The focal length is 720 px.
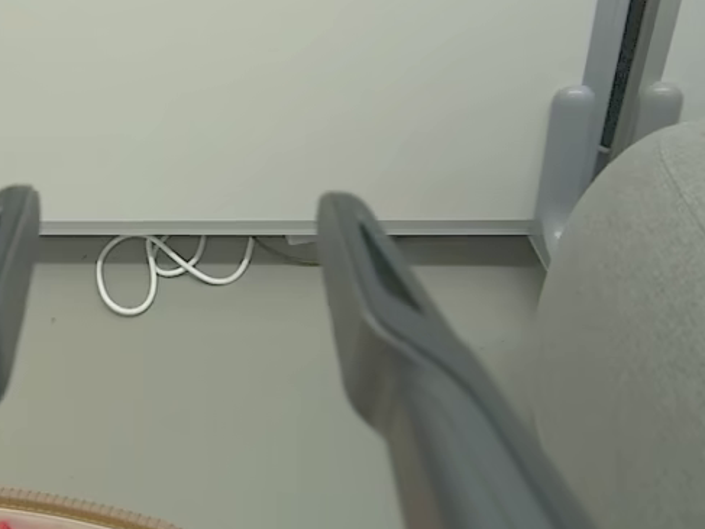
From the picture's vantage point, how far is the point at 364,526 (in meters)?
0.634

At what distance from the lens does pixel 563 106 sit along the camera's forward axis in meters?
0.760

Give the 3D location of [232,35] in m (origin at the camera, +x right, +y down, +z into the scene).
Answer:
(-0.118, -0.231, 0.691)

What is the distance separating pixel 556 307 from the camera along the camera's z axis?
0.529m

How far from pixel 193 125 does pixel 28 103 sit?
18.9 centimetres

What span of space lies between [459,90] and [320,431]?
0.365 m

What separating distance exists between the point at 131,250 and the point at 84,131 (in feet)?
0.685

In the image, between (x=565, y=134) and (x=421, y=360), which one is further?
(x=565, y=134)

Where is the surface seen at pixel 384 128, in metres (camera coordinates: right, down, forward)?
(0.032, -0.144, 0.766)

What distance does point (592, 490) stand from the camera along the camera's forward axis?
0.443 m

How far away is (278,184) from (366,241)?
718mm

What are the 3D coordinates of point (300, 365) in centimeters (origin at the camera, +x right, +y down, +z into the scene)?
(-5.8, 10.6, 77.3)

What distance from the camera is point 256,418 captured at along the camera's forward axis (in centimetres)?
71.4

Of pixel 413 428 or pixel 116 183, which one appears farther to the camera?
pixel 116 183

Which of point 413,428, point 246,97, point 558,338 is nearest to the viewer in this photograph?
point 413,428

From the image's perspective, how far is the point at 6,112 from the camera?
2.381 feet

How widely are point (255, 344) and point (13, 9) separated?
0.444 meters

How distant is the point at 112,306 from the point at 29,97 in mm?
267

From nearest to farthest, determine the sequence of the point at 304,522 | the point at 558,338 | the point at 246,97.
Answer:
1. the point at 558,338
2. the point at 304,522
3. the point at 246,97

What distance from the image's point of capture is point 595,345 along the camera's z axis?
1.495ft

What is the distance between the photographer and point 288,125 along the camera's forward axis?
0.757m

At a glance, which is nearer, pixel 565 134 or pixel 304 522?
pixel 304 522

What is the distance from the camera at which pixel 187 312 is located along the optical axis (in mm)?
826
